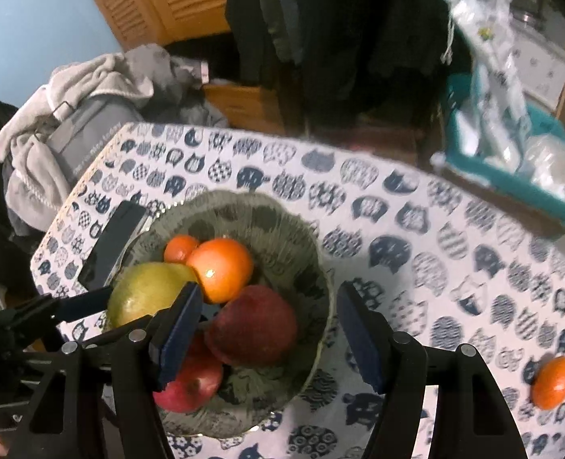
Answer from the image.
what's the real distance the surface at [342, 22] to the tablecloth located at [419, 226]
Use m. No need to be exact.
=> 0.35 m.
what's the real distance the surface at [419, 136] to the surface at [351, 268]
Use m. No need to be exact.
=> 0.51 m.
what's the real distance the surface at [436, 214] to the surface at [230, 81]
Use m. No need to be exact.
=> 0.80 m.
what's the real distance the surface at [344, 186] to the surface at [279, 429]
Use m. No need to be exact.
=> 0.25 m.
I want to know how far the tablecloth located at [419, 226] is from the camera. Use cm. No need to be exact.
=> 22 cm.
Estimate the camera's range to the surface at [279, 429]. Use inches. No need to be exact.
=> 6 in.
